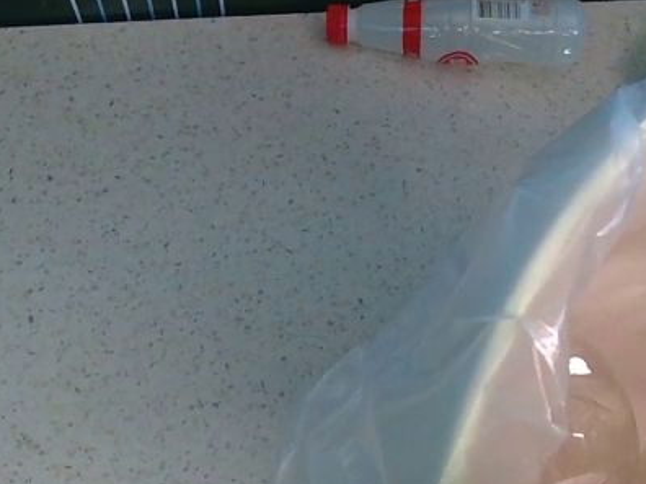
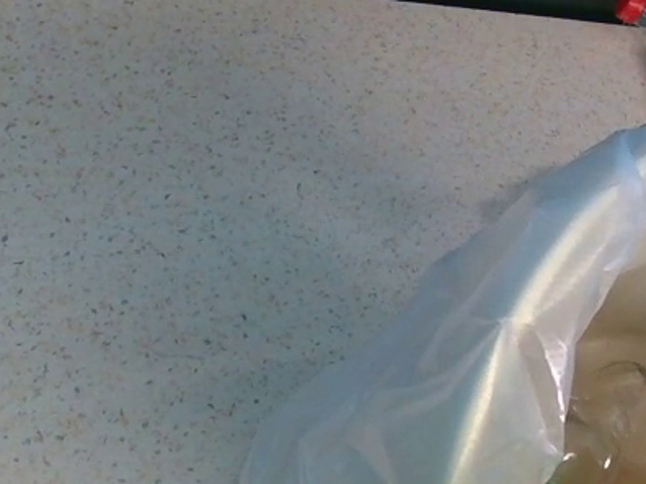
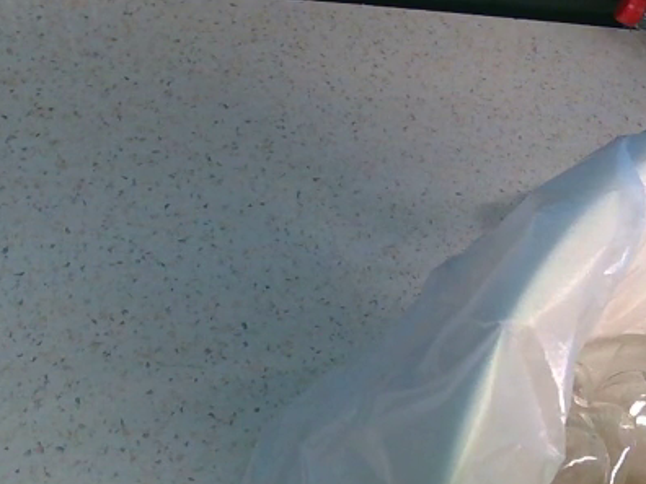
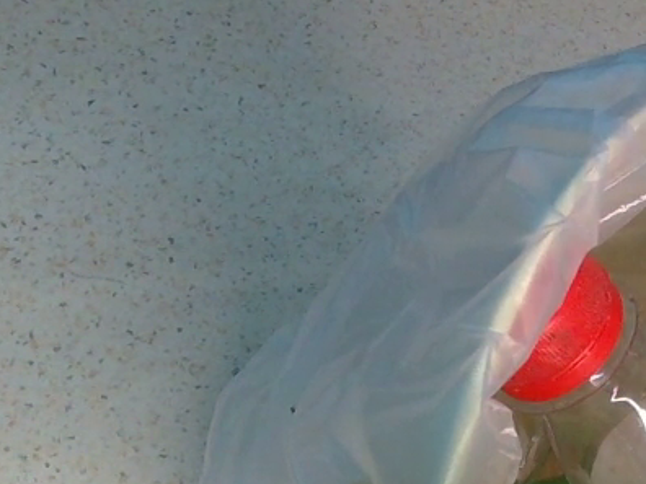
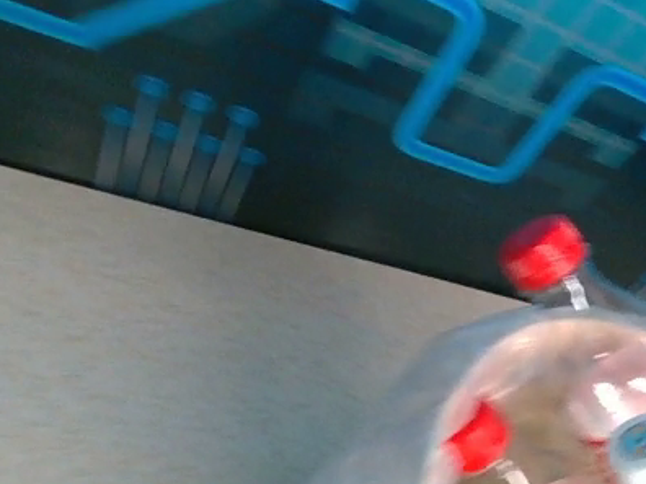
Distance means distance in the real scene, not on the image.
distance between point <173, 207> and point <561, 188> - 38.1 cm
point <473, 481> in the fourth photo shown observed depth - 6.9 cm
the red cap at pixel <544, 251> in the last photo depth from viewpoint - 23.5 cm
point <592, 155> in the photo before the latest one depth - 9.8 cm
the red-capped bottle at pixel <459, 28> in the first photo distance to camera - 49.9 cm
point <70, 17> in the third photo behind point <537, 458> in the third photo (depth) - 39.1 cm
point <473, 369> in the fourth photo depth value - 7.7 cm
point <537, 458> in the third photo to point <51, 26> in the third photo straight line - 46.6 cm
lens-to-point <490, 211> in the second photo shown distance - 47.9 cm
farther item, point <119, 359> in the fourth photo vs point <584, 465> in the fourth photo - Point <119, 359> in the fourth photo
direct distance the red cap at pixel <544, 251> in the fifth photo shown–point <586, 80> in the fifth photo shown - 35.8 cm
